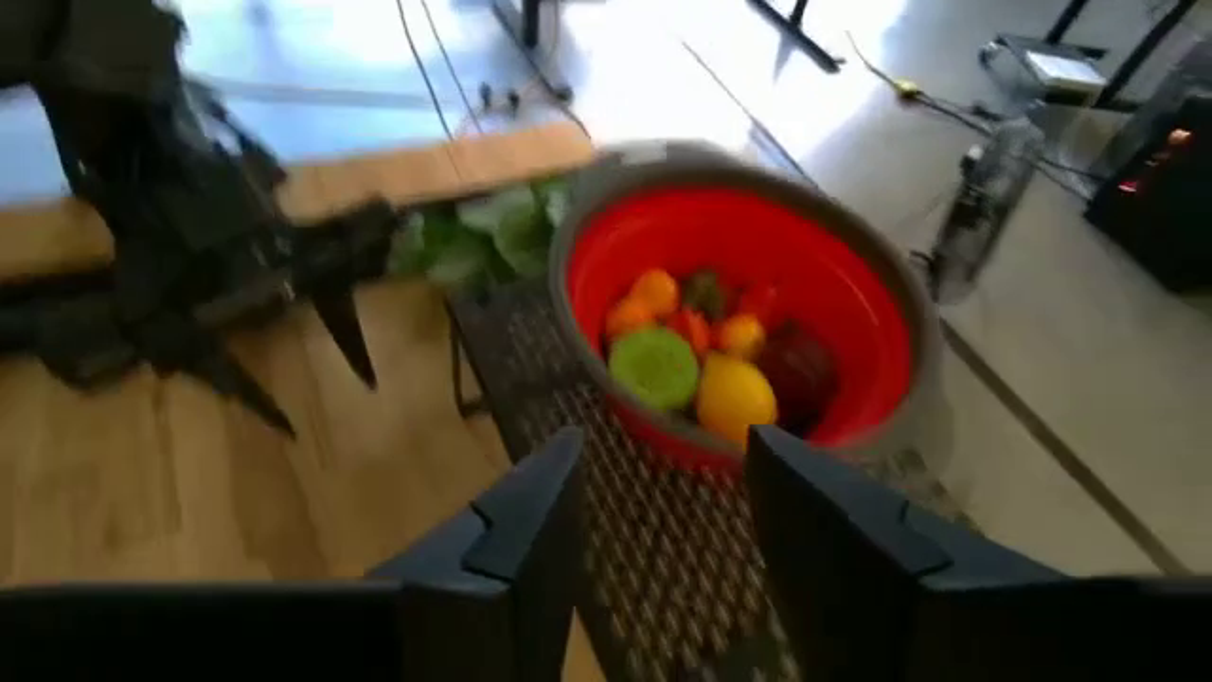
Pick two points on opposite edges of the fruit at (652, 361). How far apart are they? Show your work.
Real size: about 5.0 cm
Opposite edges: (624, 335), (692, 398)
Size in pixels = sqrt((692 - 624)^2 + (398 - 335)^2) = 93 px
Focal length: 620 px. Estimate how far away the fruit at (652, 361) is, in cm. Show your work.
Distance from the camera = focal length * real size / size in pixels = 620 * 5.0 / 93 = 33.3 cm
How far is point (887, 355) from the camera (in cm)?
32.9
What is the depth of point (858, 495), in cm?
7.6
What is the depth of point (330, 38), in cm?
231.4
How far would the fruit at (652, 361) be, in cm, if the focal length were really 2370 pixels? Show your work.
Distance from the camera = focal length * real size / size in pixels = 2370 * 5.0 / 93 = 127.4 cm
